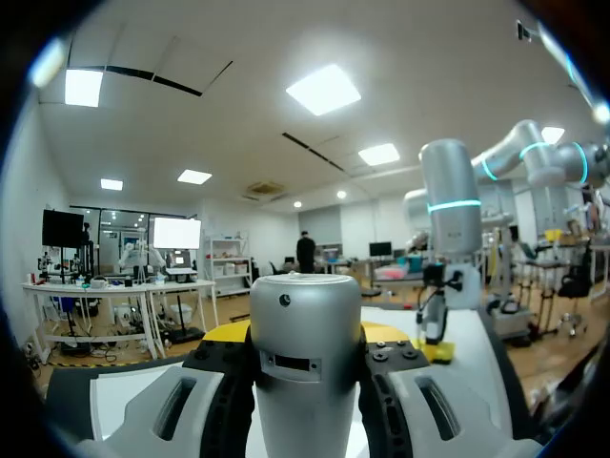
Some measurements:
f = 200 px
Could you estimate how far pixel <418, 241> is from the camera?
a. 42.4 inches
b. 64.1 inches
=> b.
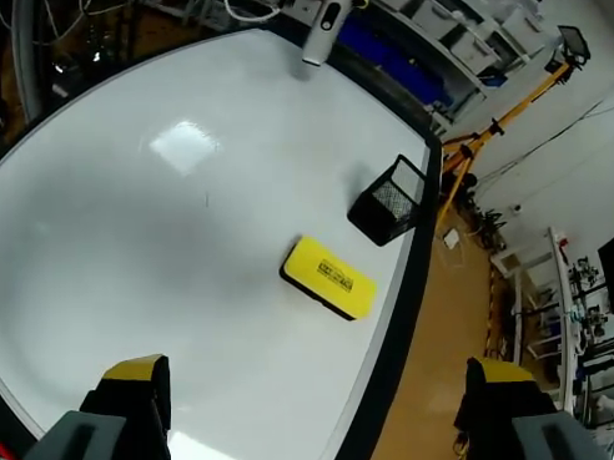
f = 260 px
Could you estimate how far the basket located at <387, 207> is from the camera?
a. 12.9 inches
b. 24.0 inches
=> a.
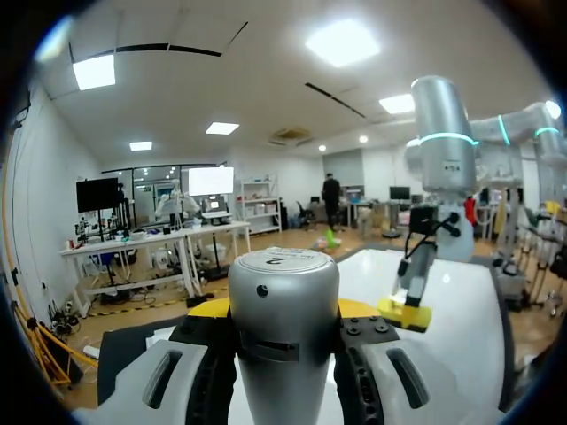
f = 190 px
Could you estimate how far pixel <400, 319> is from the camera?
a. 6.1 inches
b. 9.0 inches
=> b.
